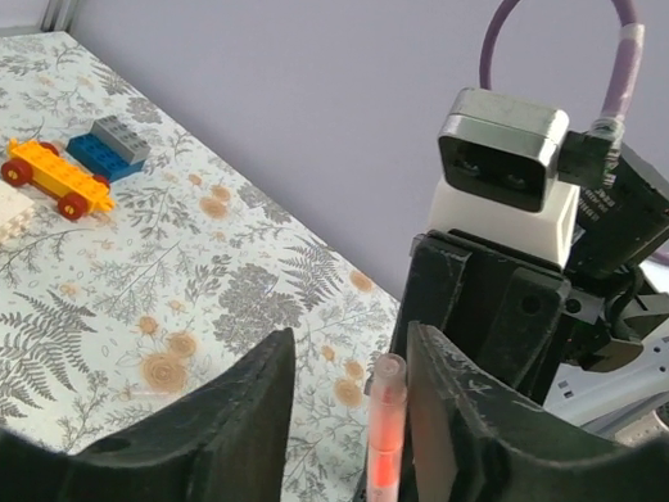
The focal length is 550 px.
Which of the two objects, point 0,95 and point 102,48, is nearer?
point 0,95

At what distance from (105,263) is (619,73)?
0.52 metres

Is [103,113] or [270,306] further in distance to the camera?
[103,113]

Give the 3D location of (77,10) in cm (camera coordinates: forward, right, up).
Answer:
(85.3, -38.6, 36.1)

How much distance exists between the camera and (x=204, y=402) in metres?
0.09

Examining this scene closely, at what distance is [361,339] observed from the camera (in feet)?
2.40

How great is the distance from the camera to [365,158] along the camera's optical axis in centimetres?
80.2

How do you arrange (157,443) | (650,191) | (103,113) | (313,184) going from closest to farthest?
(157,443) → (650,191) → (103,113) → (313,184)

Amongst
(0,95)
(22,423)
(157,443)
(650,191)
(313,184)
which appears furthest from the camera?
(313,184)

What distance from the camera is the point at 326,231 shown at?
870 mm

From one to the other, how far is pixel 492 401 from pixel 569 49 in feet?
2.25

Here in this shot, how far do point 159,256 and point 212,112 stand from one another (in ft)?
1.01

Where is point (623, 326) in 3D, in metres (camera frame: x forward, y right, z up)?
(0.314, 0.170, -0.044)

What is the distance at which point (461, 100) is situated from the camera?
0.657ft

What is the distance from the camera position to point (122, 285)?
576 millimetres

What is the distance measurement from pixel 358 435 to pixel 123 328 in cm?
27.6

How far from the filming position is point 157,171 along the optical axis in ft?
2.43

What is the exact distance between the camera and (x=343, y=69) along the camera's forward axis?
2.498 feet

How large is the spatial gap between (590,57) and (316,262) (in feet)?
1.45

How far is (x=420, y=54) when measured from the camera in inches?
28.39

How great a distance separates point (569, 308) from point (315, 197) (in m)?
0.66

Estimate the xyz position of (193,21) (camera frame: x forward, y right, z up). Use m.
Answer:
(0.803, -0.200, 0.327)
